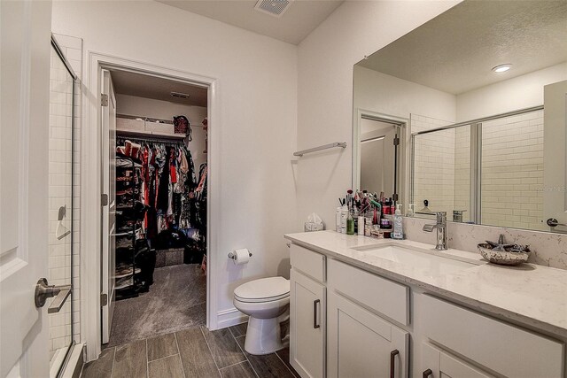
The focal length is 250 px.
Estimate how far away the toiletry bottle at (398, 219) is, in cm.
153.5
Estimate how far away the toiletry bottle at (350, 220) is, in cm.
174.6
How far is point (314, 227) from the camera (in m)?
2.145
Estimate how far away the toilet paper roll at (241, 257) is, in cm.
213.5
